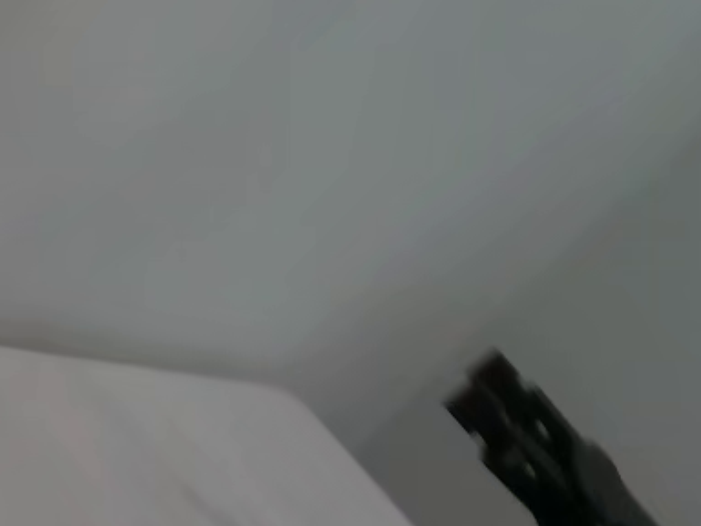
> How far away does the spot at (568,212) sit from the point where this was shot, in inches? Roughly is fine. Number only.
42
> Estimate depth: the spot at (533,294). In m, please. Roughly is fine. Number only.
1.17
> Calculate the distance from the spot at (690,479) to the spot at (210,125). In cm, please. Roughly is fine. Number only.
73
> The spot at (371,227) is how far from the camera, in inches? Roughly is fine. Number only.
31
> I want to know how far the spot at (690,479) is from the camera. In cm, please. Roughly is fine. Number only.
110
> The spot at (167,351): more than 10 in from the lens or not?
yes
